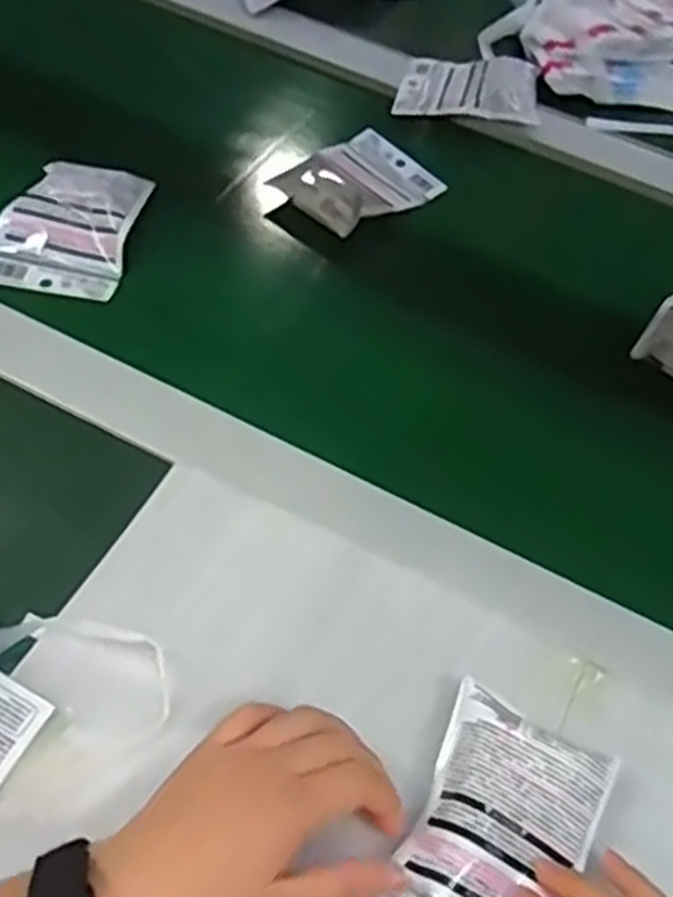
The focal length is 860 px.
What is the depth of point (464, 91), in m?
0.799
